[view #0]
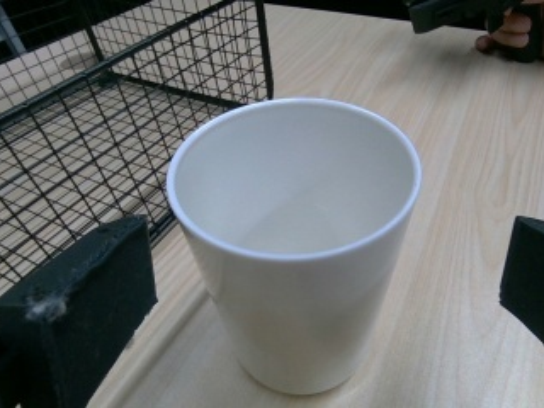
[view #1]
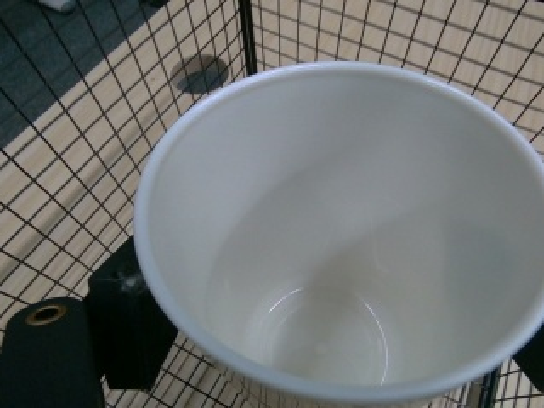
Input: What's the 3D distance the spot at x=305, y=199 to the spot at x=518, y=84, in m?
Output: 0.308
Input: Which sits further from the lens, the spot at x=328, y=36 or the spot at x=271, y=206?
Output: spot at x=328, y=36
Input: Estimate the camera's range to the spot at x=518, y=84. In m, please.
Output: 0.305
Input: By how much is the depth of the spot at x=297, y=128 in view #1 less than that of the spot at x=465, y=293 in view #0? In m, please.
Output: 0.099
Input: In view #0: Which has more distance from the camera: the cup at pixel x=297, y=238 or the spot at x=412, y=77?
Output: spot at x=412, y=77
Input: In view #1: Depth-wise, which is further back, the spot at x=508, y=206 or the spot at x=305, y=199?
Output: spot at x=305, y=199
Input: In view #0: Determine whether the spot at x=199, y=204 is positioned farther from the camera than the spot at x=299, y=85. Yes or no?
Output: No
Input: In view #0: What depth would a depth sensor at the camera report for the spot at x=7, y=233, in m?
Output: 0.243
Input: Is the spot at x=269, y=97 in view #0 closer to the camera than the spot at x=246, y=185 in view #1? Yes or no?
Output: No
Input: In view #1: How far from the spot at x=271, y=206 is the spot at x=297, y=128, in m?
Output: 0.023
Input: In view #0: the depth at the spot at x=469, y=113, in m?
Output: 0.302
